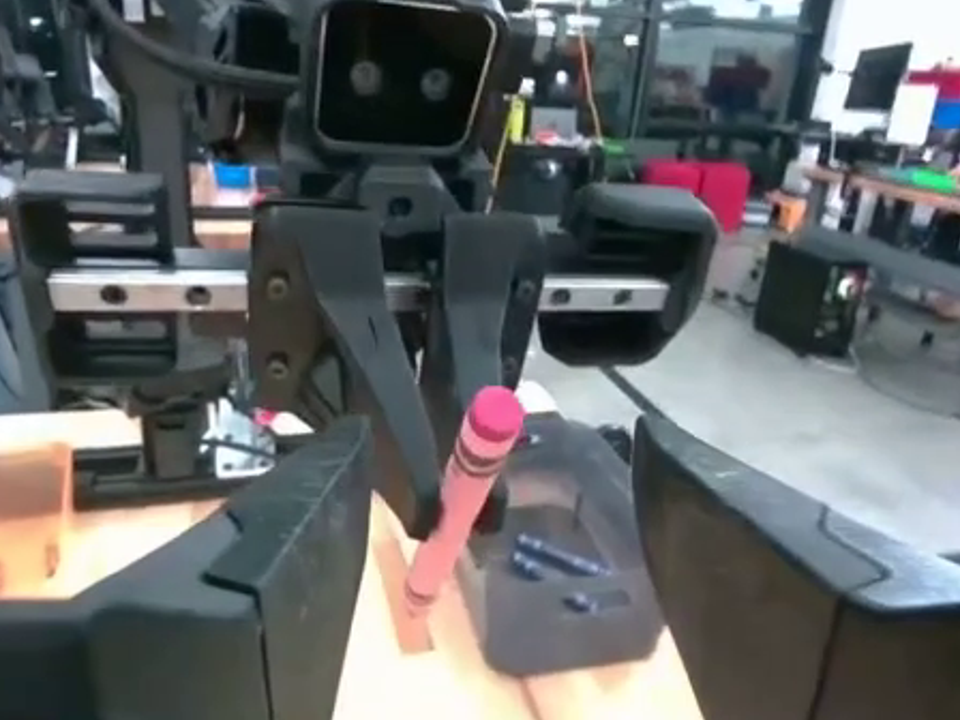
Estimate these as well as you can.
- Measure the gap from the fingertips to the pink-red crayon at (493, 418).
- 1.0 centimetres
